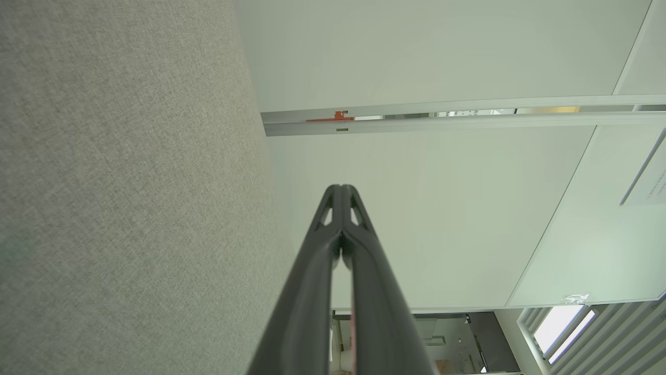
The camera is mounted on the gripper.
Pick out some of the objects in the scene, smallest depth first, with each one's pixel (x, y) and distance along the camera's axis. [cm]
white partition panel: [301, 54]; 65.2 cm
white partition panel: [458, 216]; 91.0 cm

